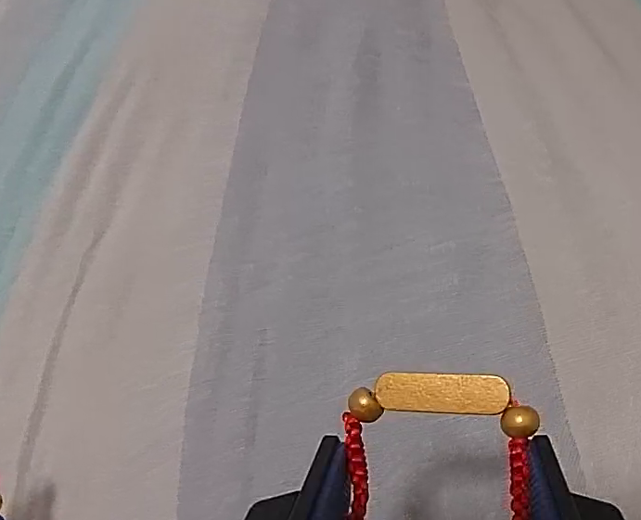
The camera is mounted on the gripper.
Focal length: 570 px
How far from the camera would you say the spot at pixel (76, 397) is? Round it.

0.25 m or so.

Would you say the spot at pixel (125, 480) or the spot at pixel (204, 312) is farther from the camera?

The spot at pixel (204, 312).

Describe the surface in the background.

striped fabric in grey, beige and teal

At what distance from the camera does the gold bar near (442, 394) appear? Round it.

It's about 0.12 m away.

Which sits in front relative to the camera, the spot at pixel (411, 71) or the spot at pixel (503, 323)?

The spot at pixel (503, 323), by the look of it.

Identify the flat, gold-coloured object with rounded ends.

It is a gold bar-shaped bead on a string of beads.

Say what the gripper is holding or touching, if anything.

a string of beads

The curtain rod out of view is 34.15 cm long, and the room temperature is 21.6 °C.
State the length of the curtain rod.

34.15 cm

